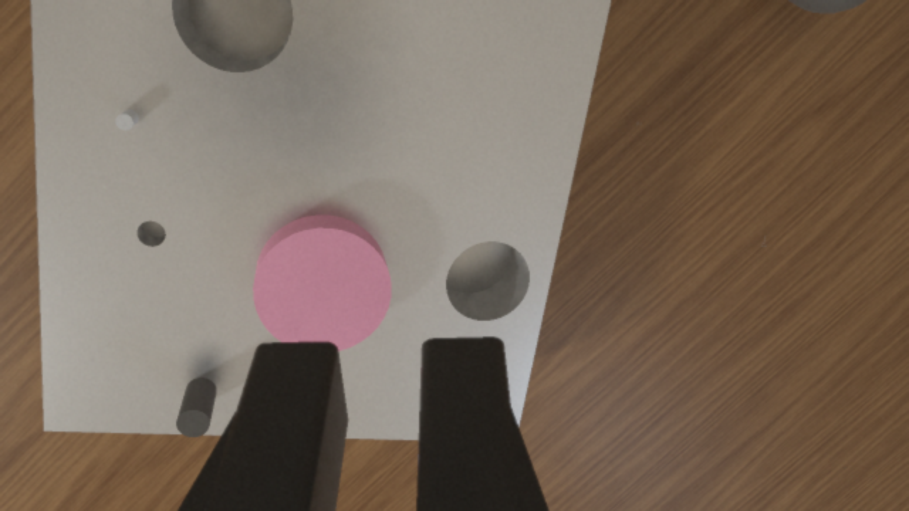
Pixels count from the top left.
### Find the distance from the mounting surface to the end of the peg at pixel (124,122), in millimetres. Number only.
8

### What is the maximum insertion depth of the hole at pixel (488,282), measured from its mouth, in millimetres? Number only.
26

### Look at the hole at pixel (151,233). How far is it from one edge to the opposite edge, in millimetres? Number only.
9

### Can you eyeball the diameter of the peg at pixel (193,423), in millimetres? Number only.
10

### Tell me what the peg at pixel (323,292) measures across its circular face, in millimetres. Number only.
44

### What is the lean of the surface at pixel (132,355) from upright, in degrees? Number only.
90

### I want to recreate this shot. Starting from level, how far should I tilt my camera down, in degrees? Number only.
66

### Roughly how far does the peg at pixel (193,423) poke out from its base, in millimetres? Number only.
21

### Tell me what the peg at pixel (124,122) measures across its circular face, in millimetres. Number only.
5

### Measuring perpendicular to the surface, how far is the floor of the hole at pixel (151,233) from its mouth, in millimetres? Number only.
9

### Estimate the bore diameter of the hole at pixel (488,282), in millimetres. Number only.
31

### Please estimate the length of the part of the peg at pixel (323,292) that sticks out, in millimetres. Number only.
14

